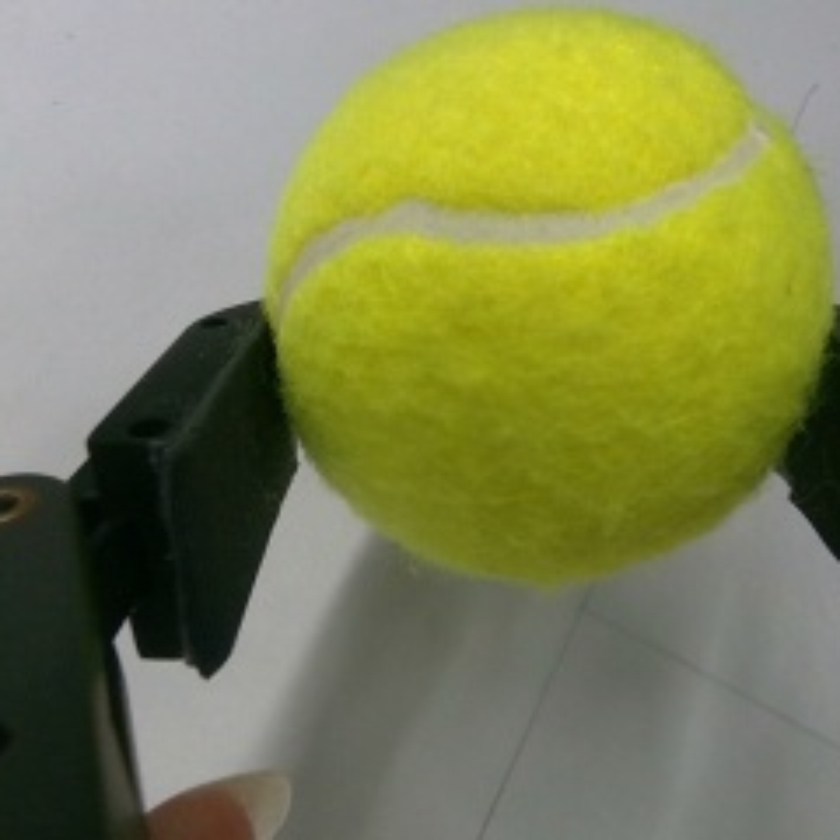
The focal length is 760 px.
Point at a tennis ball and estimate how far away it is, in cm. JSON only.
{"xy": [551, 278], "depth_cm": 5.9}
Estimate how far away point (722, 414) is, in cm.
6.5
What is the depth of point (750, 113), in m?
0.068
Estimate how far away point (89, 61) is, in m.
0.203
